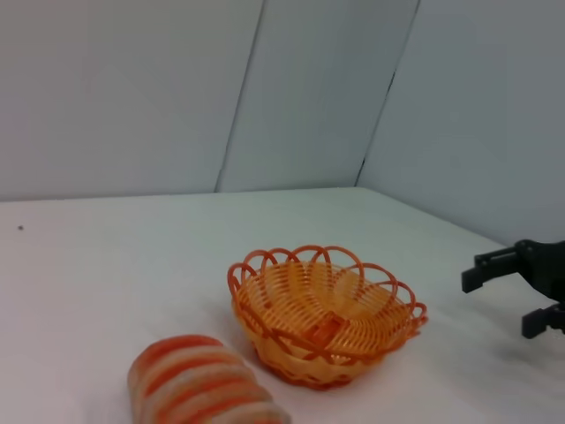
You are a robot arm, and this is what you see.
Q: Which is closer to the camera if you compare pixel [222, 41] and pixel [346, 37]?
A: pixel [222, 41]
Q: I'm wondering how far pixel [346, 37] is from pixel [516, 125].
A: about 293 millimeters
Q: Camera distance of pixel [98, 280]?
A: about 386 millimeters
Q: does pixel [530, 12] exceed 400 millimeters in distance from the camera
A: yes
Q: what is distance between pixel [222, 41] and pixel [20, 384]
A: about 422 millimeters
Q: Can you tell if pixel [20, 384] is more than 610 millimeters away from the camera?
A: no
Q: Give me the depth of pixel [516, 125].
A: about 819 millimeters
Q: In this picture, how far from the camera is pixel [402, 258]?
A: about 634 millimeters
